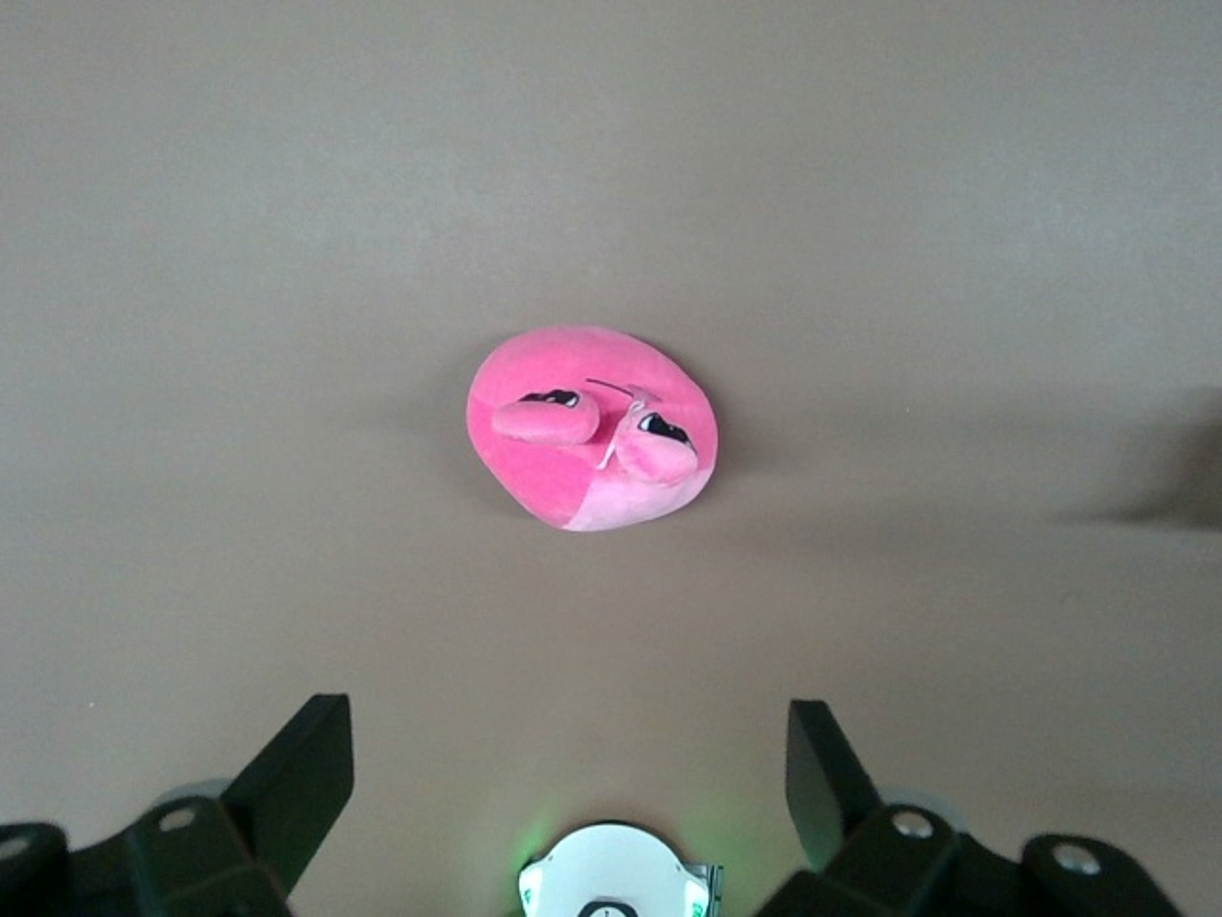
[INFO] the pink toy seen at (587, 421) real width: 18.3 cm
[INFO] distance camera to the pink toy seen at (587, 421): 44.0 cm
